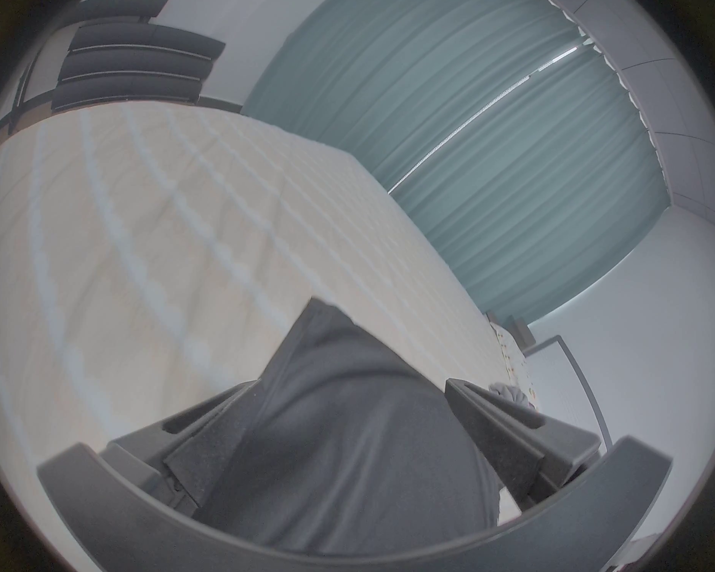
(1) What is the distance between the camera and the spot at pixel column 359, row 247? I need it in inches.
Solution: 15.3 in
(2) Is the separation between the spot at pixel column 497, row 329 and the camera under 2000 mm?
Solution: Yes
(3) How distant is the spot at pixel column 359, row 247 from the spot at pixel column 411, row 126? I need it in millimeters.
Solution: 1281 mm
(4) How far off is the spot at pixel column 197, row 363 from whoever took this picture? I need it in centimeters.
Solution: 10.8 cm
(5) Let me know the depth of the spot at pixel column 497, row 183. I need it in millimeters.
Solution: 1094 mm
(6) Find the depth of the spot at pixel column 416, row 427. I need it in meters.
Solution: 0.215 m
